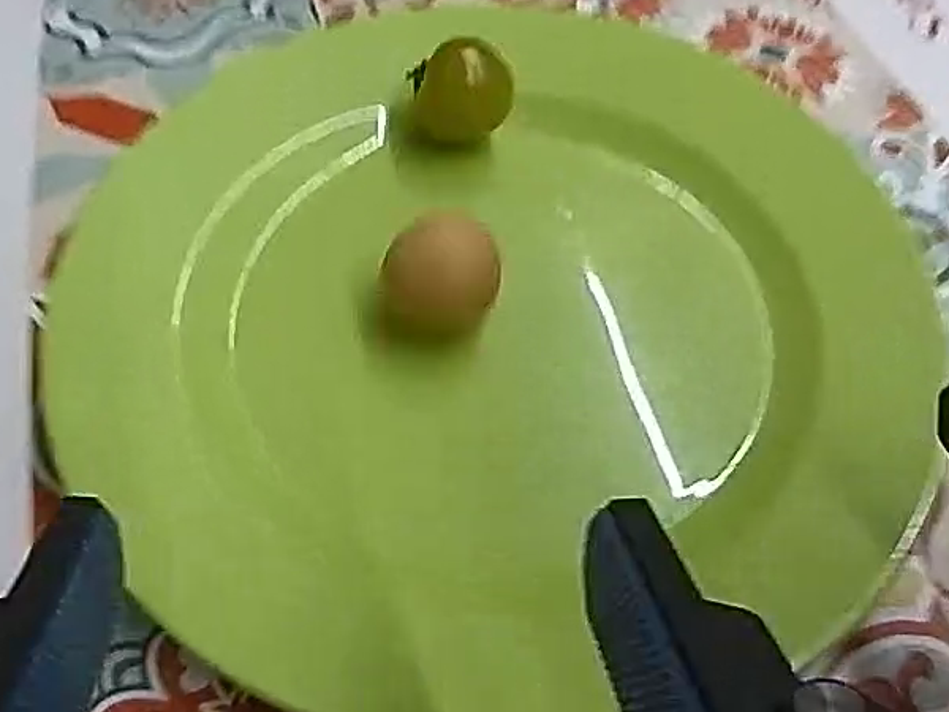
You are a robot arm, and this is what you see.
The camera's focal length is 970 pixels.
Q1. If you crop this photo a little at a time from the top edge, which of the green fruit @ (467, 90) or the tan round fruit @ (437, 274) gets cut off first?
A1. the green fruit

Q2. Which way, right or left, should you tell someone standing in front of the camera and facing it to turn so the green plate @ (761, 462) is straight ahead?
A2. left

Q3. Scanning the photo from its right edge to its left, does the centre come after or before the green plate @ (761, 462)?
A3. after

Q4. If a level laser beam moves upward across the image from its bottom, which of the tan round fruit @ (437, 274) or the green fruit @ (467, 90) does it cross first?
A4. the tan round fruit

